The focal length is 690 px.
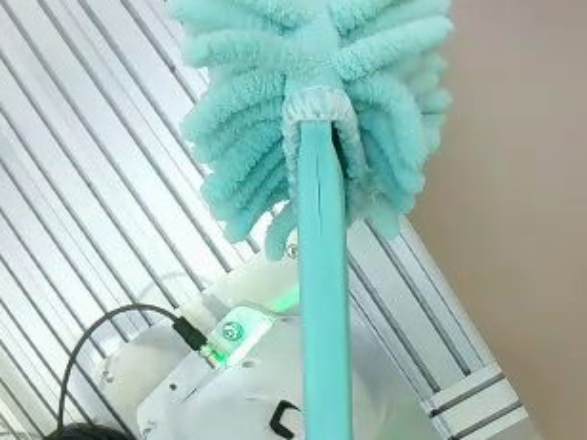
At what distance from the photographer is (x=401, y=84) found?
0.450 feet

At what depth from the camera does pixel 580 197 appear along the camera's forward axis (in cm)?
36.7

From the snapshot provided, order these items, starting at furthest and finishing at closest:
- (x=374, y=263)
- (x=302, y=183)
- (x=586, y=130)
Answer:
(x=374, y=263) → (x=586, y=130) → (x=302, y=183)

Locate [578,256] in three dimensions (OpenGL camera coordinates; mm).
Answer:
(162, -17, -375)

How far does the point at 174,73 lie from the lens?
1.745 feet

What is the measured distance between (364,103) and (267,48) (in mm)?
22

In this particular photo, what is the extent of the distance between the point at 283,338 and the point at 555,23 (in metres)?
0.301

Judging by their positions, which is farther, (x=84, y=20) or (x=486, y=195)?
(x=84, y=20)

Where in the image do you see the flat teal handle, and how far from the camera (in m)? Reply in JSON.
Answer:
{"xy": [323, 338], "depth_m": 0.125}

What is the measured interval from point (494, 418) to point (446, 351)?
73 mm

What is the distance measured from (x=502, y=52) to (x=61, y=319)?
1.431 ft

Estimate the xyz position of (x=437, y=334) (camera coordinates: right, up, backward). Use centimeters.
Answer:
(11.4, -8.8, -53.4)

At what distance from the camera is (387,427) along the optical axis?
21.80 inches

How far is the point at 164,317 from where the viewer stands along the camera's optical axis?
1.942 ft

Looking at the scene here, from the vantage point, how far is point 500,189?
1.244 ft

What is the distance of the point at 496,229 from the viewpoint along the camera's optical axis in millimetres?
384

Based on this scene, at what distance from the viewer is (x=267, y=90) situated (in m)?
0.138
